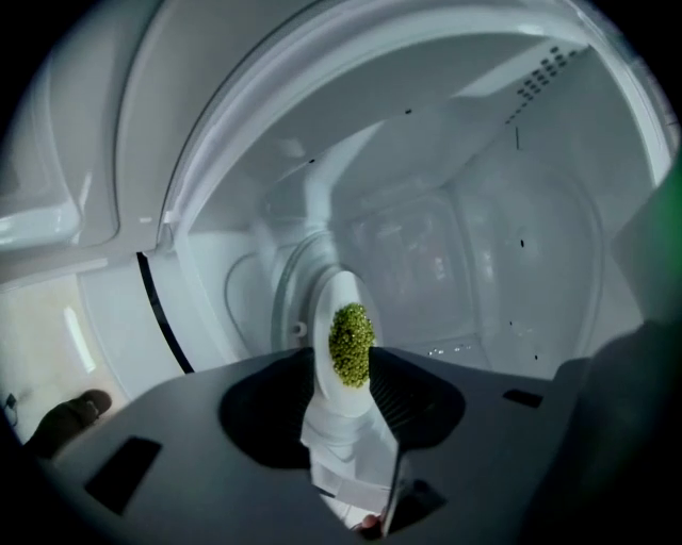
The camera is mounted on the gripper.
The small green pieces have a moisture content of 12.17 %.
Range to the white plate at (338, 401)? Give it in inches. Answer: About 4.8 inches
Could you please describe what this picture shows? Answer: A gripper with dark fingers holds a white dish of small green pieces in front of the open, pale, empty interior of what looks like an appliance.
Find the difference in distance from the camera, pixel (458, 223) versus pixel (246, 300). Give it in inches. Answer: About 4.5 inches
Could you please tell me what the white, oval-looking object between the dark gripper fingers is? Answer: It appears to be a white plate or shallow dish.
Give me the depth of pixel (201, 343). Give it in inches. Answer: About 2.7 inches
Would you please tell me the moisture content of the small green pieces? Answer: 12.17 %
